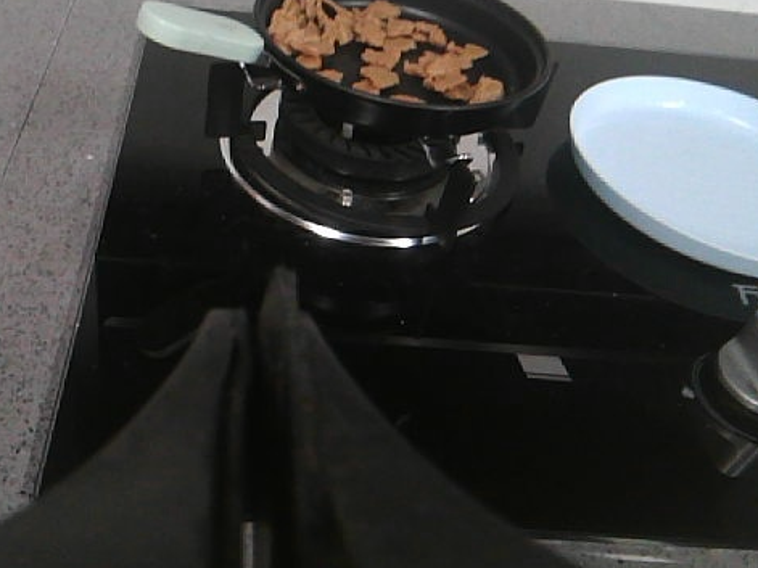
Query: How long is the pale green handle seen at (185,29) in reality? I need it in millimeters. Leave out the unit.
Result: 61
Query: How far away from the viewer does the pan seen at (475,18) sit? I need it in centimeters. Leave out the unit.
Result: 48.3
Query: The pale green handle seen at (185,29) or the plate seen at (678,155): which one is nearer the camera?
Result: pale green handle
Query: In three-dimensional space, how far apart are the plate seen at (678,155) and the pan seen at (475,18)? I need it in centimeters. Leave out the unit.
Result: 16.0
